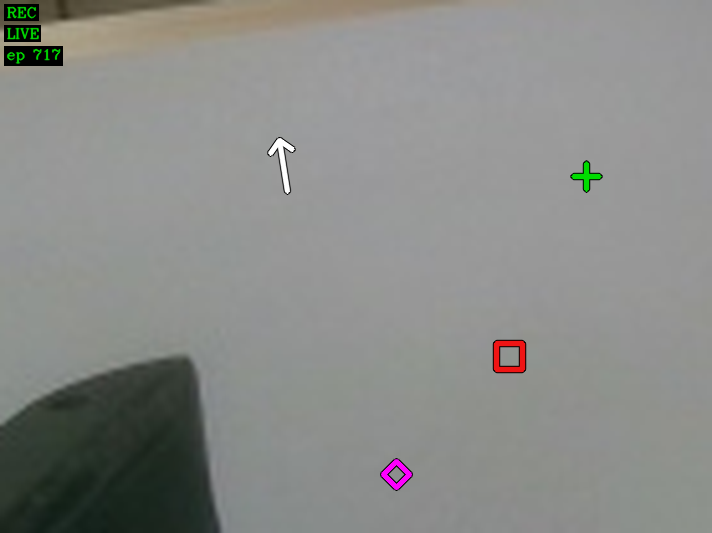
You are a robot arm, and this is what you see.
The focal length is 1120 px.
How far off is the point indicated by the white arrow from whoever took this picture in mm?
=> 352 millimetres
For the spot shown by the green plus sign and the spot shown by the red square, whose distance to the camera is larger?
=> The spot shown by the green plus sign
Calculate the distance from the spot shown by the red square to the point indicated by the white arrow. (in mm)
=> 127 millimetres
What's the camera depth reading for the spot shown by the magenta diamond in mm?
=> 221 millimetres
